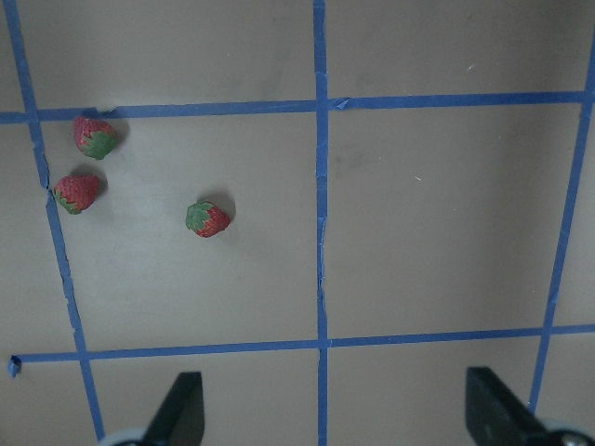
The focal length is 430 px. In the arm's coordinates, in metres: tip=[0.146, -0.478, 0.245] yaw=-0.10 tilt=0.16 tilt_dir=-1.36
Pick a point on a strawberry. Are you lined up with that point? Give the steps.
Strawberry: pixel (207, 220)
Spot straight below the gripper: (300, 219)
Gap right in the picture ≈ -0.079 m
Gap up in the picture ≈ 0.010 m
Picture right, in the arm's axes = (cos(yaw), sin(yaw)) = (cos(-0.10), sin(-0.10)) = (0.995, -0.100)
Picture up, in the arm's axes = (-sin(yaw), cos(yaw)) = (0.100, 0.995)
Move = gap right × picture right + gap up × picture up = -0.079 × (0.995, -0.100) + 0.010 × (0.100, 0.995) = (-0.078, 0.018) m
Target = tip + move = (0.146, -0.478) + (-0.078, 0.018) = (0.068, -0.460) m
Length of the move = √((-0.078)² + 0.018²) = 0.080 m
Lined up (within 0.02 m)? 0.080 ≥ 0.02, so no
